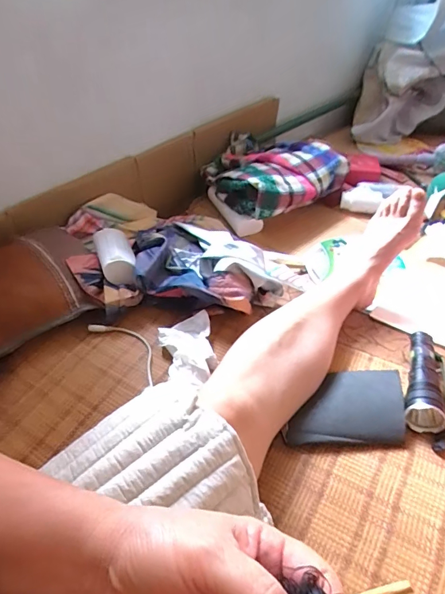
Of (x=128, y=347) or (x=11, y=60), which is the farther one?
(x=11, y=60)

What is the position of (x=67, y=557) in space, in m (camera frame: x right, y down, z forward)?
(-0.080, 0.134, 0.214)

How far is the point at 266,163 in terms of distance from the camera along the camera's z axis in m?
0.974

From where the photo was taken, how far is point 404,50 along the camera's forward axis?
4.500 feet

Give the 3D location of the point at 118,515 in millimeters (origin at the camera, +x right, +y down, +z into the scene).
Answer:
(-55, 116, 221)

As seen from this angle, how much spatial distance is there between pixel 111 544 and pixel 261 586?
79 mm

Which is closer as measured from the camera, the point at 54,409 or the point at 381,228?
the point at 54,409

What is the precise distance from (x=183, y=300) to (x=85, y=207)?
1.176 ft

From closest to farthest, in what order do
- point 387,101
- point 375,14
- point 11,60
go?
point 11,60 → point 375,14 → point 387,101

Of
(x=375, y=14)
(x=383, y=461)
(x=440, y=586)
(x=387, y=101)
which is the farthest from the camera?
(x=387, y=101)

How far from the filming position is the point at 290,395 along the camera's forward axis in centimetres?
51.1

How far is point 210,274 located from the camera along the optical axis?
2.204 ft

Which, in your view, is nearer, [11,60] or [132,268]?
[132,268]

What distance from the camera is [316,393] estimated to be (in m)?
0.558

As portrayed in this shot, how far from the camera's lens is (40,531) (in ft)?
0.719

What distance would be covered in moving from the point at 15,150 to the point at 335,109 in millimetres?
1058

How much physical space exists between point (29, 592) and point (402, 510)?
390 millimetres

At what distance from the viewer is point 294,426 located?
1.707 ft

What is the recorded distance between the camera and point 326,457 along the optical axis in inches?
19.92

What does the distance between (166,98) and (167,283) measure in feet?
2.293

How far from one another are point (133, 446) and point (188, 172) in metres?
0.818

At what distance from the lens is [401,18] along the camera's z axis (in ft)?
4.513

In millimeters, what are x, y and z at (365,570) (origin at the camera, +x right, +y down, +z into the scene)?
(144, 275, 419)
